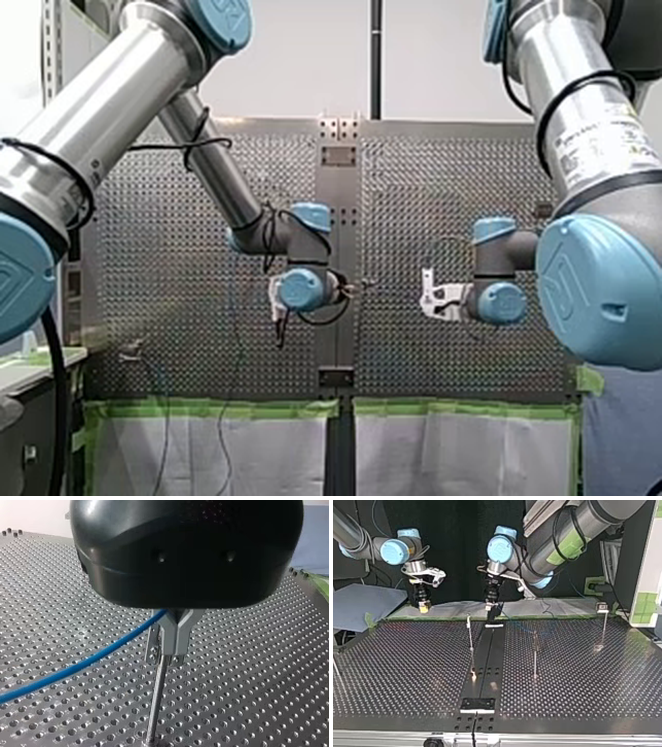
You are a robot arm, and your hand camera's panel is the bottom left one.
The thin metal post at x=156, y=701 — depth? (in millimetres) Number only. 282
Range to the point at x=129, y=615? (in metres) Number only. 0.53
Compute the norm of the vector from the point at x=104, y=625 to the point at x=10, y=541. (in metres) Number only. 0.45
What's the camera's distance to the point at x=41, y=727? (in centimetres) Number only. 31
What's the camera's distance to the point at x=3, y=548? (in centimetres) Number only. 73
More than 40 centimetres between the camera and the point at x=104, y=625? yep
